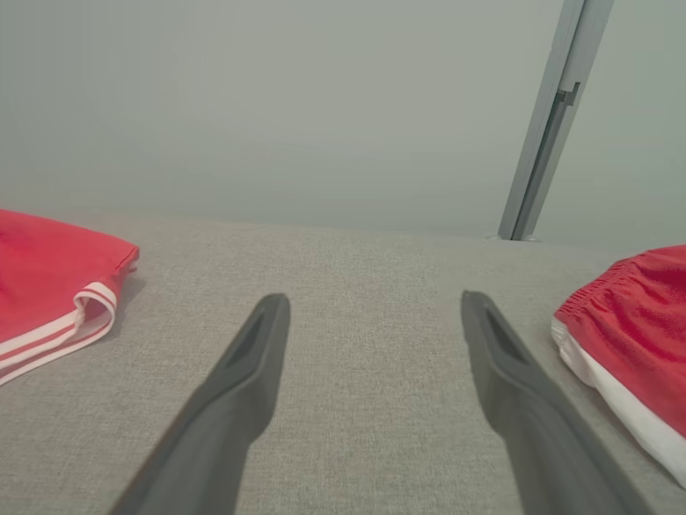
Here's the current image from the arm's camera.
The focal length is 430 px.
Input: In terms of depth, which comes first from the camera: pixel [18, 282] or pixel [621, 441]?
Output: Pixel [621, 441].
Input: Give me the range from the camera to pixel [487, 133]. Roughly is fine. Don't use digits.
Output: Six hundred sixty-three millimetres.
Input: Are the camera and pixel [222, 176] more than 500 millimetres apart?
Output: Yes.
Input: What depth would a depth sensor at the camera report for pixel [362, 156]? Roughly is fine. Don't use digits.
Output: Six hundred seventy-eight millimetres.
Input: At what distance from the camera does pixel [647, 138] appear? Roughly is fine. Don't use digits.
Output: Six hundred seventy-one millimetres.
